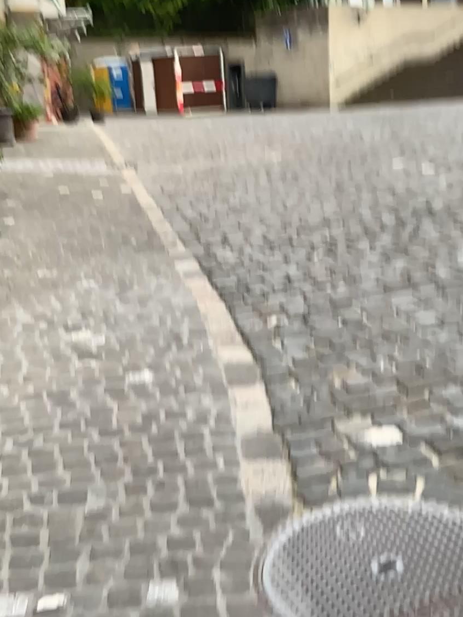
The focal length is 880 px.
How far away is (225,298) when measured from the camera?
491cm

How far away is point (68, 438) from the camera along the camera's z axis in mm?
3228

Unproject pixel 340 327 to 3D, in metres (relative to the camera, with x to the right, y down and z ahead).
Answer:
(0.55, 0.10, 4.40)

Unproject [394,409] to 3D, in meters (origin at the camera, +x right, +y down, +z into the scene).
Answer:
(0.63, 0.39, 3.43)

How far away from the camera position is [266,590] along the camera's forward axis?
2381 millimetres

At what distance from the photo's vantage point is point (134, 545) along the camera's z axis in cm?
259

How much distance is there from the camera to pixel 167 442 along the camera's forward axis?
10.5 ft

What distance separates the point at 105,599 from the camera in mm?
2360

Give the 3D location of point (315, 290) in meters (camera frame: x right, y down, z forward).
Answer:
(0.48, -0.10, 4.97)

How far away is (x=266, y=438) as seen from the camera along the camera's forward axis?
3.25 m

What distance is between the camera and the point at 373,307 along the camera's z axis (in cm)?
466

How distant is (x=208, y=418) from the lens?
3.41 m
